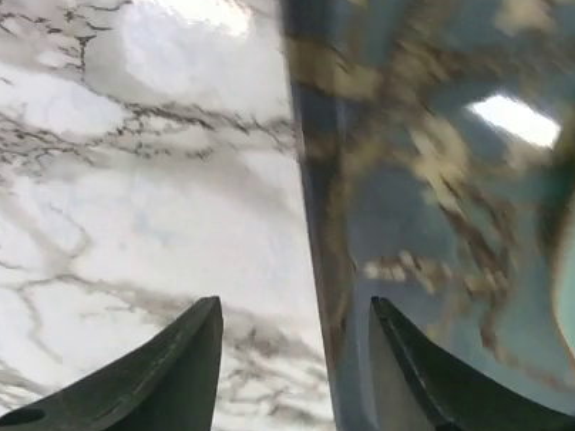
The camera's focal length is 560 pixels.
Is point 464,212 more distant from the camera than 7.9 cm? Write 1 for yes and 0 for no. 1
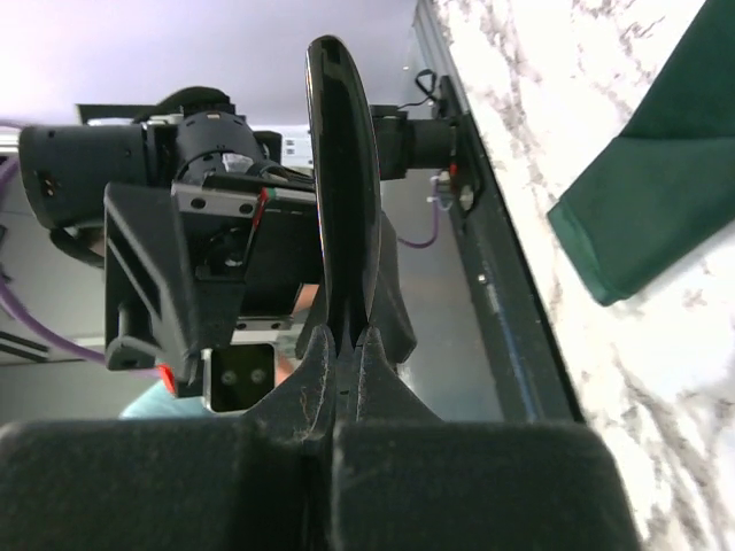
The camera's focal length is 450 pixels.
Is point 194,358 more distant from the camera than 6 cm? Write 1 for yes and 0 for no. 1
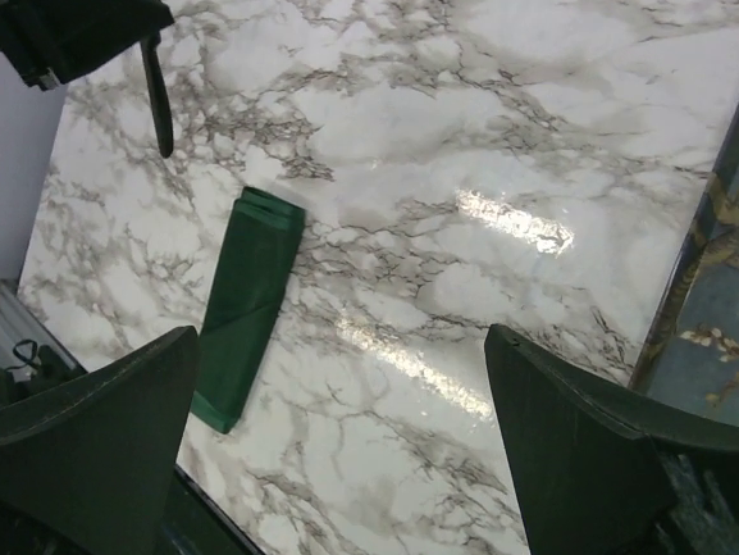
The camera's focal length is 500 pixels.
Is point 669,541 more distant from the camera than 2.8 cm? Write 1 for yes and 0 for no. 1
